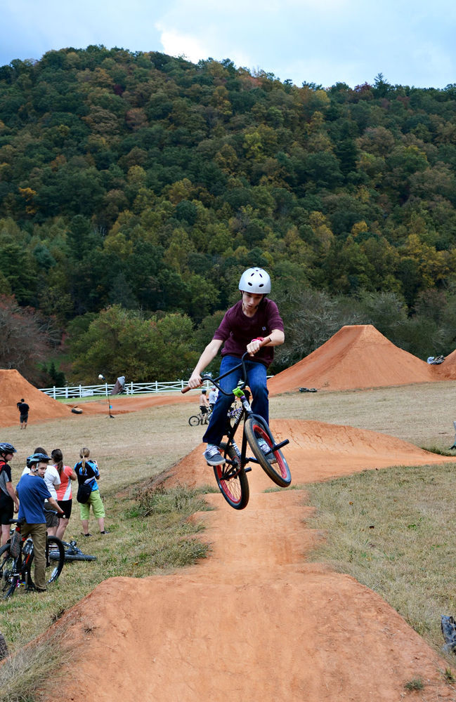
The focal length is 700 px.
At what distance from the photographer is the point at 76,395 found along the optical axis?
5656cm

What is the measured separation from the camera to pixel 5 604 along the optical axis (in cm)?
1073

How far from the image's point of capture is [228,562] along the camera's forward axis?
1053cm

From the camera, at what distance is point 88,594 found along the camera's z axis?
26.0 ft

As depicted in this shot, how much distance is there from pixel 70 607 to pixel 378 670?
4016 millimetres

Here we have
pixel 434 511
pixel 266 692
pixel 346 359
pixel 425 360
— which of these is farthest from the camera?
pixel 425 360

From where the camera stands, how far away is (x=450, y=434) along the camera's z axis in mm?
26766

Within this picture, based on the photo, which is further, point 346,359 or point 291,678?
point 346,359

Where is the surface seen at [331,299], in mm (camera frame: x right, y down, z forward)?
(11220, -5572, 75438)

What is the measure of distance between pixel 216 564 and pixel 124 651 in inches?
137

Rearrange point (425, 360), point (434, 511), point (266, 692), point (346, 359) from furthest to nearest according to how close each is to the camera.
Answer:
1. point (425, 360)
2. point (346, 359)
3. point (434, 511)
4. point (266, 692)

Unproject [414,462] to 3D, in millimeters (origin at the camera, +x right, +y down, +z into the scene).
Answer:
(5389, 3243, 20234)

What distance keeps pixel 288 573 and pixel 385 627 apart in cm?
192

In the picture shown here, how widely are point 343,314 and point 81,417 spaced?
114 ft

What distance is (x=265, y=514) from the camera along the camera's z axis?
42.5 ft

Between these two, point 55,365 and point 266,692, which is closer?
point 266,692

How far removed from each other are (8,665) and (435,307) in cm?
7427

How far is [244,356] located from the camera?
765cm

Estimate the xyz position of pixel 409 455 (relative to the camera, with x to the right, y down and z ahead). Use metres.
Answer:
(5.90, 3.40, 22.75)

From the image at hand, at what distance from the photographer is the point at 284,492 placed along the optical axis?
15.2 m

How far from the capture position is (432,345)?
6594 centimetres

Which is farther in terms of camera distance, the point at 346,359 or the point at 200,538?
the point at 346,359

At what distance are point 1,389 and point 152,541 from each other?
35.2 meters
